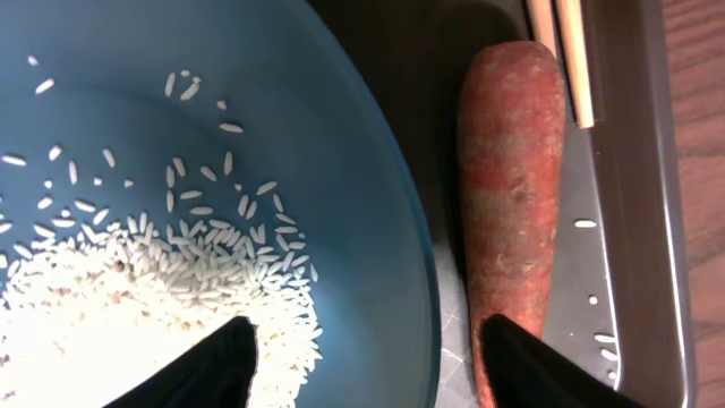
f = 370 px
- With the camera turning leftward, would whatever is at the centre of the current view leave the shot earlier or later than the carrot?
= later
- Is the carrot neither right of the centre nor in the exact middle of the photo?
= no
